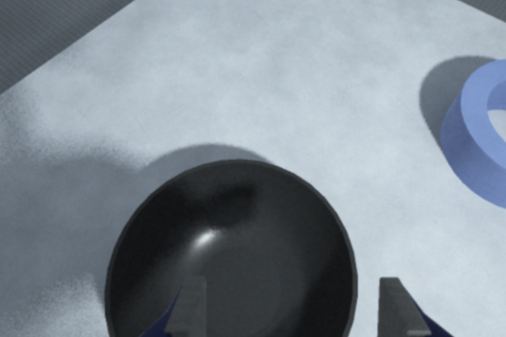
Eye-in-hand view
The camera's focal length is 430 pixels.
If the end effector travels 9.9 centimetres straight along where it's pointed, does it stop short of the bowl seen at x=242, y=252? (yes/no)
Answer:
Yes.
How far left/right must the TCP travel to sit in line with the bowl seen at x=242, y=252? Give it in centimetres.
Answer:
2.9 centimetres to the left.
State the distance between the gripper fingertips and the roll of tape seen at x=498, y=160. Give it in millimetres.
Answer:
About 214 millimetres.
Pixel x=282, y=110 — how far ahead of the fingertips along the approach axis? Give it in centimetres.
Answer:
About 23.3 centimetres.
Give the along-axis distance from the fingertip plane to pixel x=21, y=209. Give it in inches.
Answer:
About 6.9 inches.
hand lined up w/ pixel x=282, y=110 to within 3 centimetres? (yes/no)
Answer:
No.
